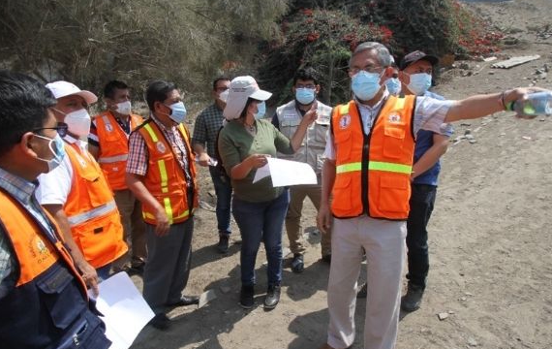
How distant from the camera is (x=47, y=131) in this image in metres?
1.43

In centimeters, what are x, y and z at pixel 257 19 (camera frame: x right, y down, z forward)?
(-43, -346, 919)

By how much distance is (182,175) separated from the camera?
3.28m

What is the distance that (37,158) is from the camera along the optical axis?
137cm

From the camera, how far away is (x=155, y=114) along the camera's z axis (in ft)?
10.6

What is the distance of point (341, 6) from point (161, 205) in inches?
454

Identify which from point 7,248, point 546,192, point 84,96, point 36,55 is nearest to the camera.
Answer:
point 7,248

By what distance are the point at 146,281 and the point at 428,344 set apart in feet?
7.76

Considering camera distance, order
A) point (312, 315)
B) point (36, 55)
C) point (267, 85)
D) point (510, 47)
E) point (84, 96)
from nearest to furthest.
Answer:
point (84, 96), point (312, 315), point (36, 55), point (267, 85), point (510, 47)

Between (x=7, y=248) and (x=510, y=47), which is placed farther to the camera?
(x=510, y=47)

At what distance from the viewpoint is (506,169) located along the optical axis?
6.49m

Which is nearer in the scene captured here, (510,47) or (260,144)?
(260,144)

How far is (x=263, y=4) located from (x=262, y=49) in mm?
2799

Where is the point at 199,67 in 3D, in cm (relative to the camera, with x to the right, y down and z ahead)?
(-130, -180, 685)

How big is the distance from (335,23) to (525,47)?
8526 millimetres

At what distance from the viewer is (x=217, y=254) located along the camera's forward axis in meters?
4.79

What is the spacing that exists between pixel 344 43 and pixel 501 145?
524 centimetres

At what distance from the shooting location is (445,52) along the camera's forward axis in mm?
14036

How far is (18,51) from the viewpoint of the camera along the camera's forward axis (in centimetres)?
466

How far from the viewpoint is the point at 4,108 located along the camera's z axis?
1275 mm

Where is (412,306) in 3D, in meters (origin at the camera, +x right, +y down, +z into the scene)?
(1.21, 1.18, 3.49)

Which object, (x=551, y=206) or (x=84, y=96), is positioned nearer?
(x=84, y=96)

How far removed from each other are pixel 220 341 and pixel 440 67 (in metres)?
13.3
